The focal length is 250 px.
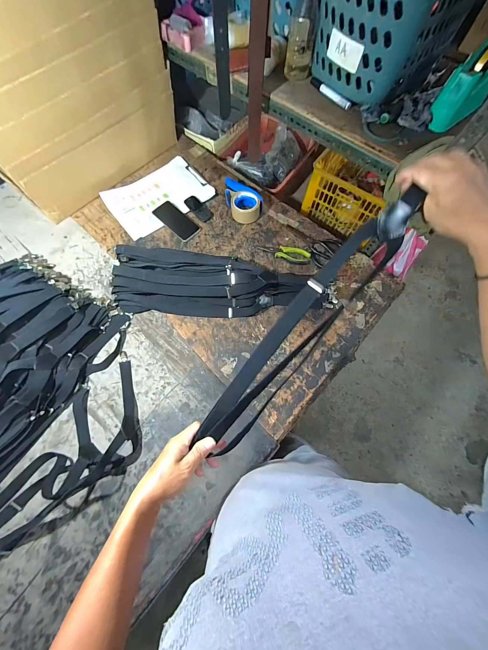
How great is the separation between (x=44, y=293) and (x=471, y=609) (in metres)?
0.831

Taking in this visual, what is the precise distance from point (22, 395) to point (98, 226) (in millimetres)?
553

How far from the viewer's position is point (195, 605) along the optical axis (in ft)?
0.742

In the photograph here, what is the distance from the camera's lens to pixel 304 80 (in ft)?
2.110

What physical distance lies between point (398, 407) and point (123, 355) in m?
1.356

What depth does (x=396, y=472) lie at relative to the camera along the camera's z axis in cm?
123.9

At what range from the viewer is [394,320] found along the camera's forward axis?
56.96 inches

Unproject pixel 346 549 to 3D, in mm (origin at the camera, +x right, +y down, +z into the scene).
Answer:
(86, 188, 211)

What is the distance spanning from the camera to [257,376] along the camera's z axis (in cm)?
39.1

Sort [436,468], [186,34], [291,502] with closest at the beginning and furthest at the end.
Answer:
[291,502] < [186,34] < [436,468]

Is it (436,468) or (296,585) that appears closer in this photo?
(296,585)

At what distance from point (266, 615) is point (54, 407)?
2.054 feet

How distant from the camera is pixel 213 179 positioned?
904mm

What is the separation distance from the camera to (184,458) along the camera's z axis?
0.371 metres

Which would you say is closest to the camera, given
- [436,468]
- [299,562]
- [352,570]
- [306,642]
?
[306,642]

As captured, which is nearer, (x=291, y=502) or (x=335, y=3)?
(x=291, y=502)

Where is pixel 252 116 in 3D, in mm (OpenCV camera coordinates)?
(22, -537, 649)

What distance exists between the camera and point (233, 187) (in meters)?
0.836

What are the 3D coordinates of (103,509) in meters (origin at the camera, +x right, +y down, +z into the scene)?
(-0.309, 0.407, 0.555)

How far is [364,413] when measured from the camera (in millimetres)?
1359

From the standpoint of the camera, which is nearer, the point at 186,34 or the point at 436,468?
the point at 186,34

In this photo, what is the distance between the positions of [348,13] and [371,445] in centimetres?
151.5

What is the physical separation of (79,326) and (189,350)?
0.951 ft
